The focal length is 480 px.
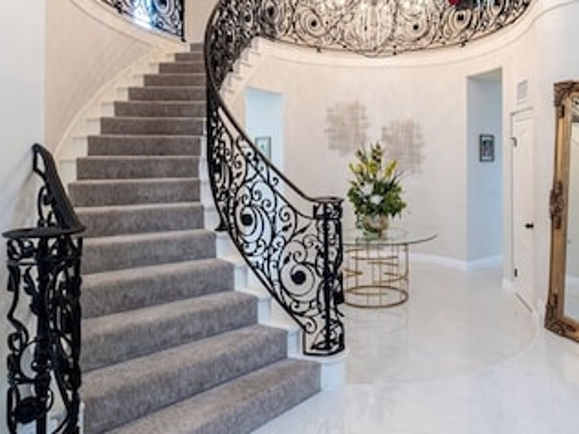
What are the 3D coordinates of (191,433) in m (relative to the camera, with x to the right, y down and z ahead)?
(-0.47, 1.13, 2.86)

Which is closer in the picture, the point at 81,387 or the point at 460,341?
the point at 81,387

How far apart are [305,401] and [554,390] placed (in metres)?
1.78

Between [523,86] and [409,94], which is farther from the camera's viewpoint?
[409,94]

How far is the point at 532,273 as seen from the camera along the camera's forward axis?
5.06 m

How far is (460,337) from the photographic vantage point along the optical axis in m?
4.42

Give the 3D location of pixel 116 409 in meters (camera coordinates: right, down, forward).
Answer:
(-0.86, 1.00, 2.92)

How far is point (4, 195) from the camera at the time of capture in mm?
2893

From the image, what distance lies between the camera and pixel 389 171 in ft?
18.8

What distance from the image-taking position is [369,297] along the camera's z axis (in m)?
5.94

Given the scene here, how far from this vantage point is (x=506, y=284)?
593cm

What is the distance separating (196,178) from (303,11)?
149 inches

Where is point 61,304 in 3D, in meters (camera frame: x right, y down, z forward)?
(-1.00, 0.38, 2.52)

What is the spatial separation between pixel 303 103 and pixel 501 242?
12.6 feet

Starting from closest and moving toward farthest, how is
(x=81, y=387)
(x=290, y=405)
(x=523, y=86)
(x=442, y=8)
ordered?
(x=81, y=387), (x=290, y=405), (x=523, y=86), (x=442, y=8)

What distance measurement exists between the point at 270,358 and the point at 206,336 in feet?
1.53

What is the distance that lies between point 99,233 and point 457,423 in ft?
9.63

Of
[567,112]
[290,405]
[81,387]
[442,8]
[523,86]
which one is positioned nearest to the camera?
[81,387]

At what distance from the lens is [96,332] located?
125 inches

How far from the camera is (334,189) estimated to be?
7316 millimetres

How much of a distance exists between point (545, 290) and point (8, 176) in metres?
4.53

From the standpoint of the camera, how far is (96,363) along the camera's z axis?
317cm

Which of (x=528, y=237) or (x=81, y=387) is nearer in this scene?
(x=81, y=387)
